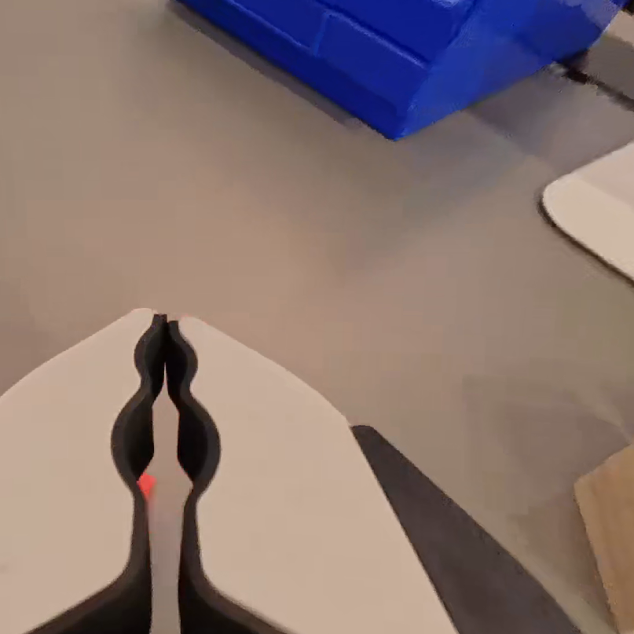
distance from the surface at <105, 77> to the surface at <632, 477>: 12 inches
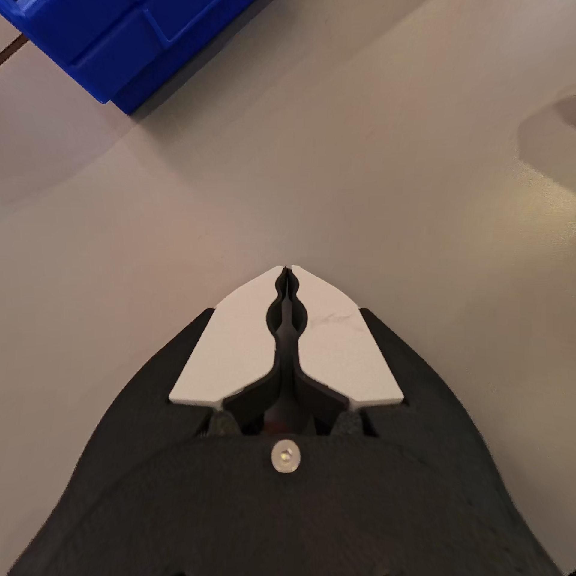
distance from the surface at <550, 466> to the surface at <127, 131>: 14 inches
